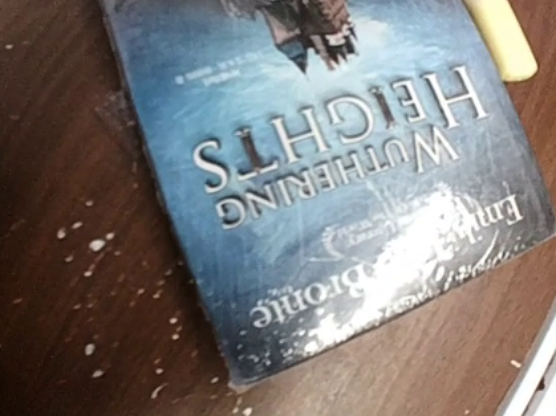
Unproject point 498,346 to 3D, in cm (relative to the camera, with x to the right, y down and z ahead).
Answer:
(9.9, 6.3, 17.8)

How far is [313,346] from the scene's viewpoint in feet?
0.48

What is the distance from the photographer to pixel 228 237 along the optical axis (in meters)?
0.15

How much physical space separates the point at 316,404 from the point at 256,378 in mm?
37

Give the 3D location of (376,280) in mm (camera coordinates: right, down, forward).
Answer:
(34, 25, 151)

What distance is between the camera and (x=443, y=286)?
0.507ft

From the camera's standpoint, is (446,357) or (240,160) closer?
(240,160)

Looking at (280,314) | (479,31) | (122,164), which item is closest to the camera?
(280,314)

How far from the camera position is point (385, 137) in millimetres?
159

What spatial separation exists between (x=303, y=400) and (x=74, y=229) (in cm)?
11.0

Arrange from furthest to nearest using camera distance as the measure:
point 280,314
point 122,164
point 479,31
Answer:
point 479,31 > point 122,164 > point 280,314

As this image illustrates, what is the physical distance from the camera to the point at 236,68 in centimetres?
15.6

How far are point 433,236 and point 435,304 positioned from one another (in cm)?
3.7

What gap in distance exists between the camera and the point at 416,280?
0.503 feet

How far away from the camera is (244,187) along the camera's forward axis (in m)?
0.15

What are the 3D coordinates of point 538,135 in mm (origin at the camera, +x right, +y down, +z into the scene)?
(130, -38, 196)

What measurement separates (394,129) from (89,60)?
0.417 ft

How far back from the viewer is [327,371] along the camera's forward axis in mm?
166

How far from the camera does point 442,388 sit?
0.563 ft

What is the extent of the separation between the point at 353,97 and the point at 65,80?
0.12 meters

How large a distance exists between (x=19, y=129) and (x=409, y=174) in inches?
6.15

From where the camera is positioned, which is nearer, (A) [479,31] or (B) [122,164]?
(B) [122,164]
